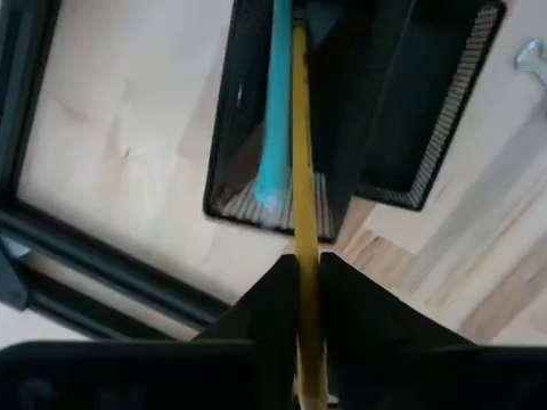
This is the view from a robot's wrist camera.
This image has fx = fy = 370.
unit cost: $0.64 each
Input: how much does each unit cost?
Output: each unit costs $0.64.
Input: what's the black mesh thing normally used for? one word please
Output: storage
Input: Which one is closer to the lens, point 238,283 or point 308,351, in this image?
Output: It's point 308,351.
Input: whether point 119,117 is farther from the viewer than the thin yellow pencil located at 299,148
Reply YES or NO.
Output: YES.
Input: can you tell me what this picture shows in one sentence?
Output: a dark gripper holds a long yellow stick over a black mesh tray with a teal stick-like item in it, on a light wood-look surface.
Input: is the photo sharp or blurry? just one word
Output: blurry
